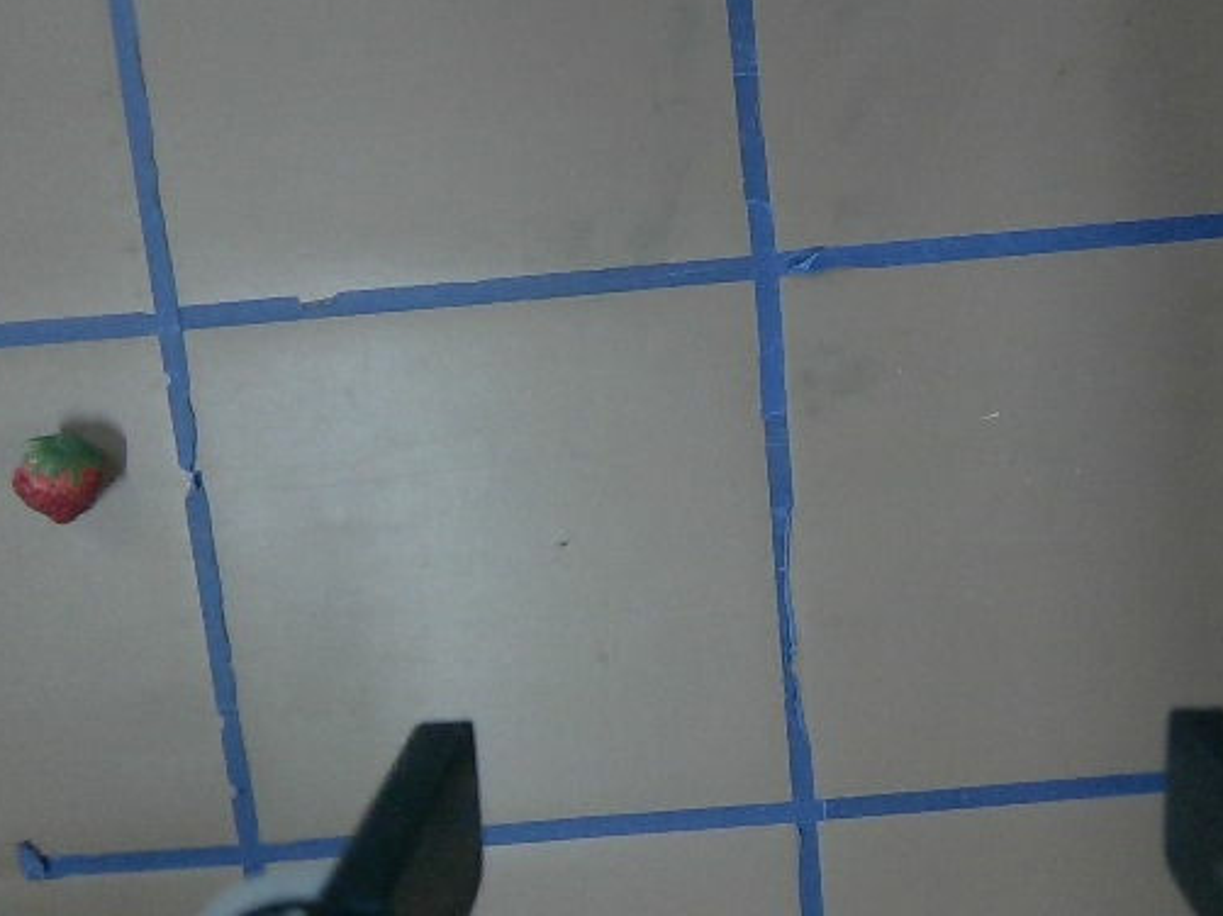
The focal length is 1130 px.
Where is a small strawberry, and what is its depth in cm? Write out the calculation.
Location: (64, 478)
Endpoints: (39, 512), (85, 437)
Apparent size = √((85 − 39)² + (512 − 437)²) = 88 px
Physical size ≈ 3.3 cm
Distance from the camera = focal length × physical size ÷ apparent size = 1130 × 3.3 ÷ 88 = 42.4 cm
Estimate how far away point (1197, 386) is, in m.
0.464
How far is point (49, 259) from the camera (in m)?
0.458
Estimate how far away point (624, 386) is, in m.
0.465
